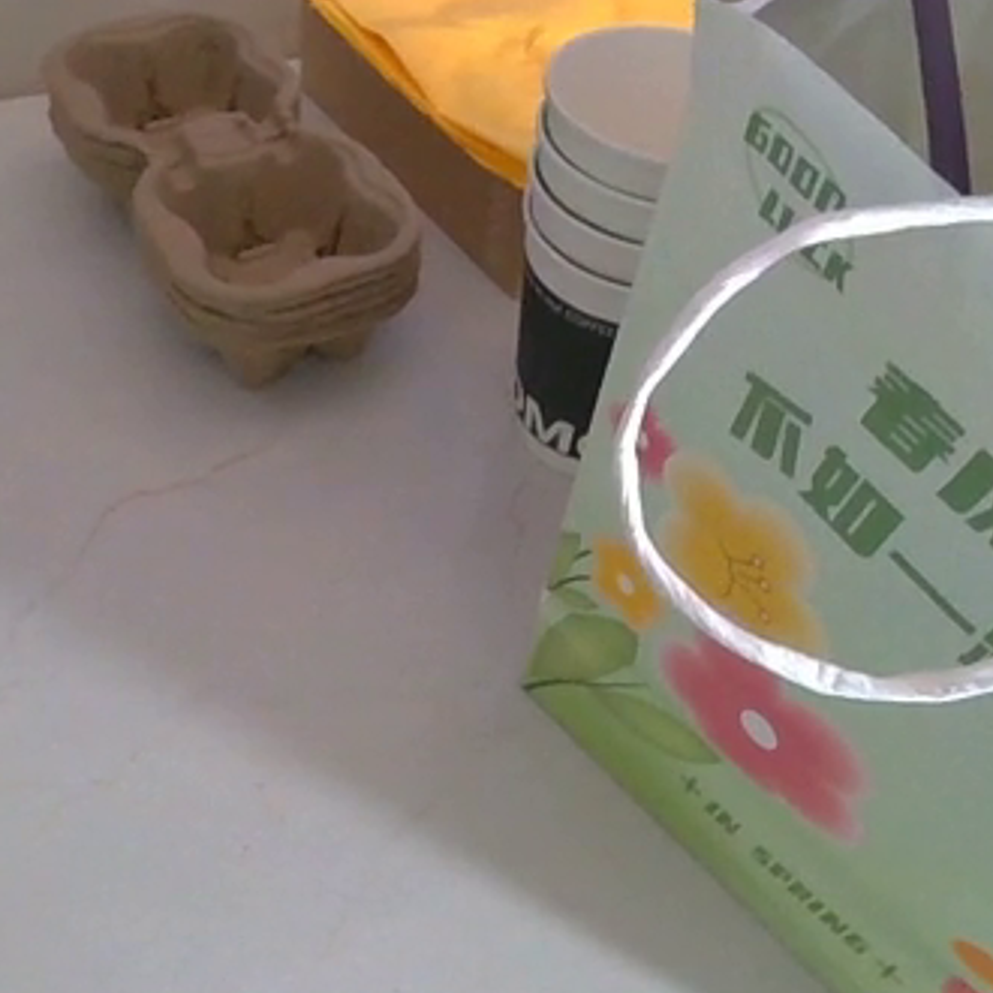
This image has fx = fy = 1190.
**Question:** how much do we shift the wrist sideways to center the fingers on the bag at (x=949, y=621)
**Answer:** Something like 0.108 metres right.

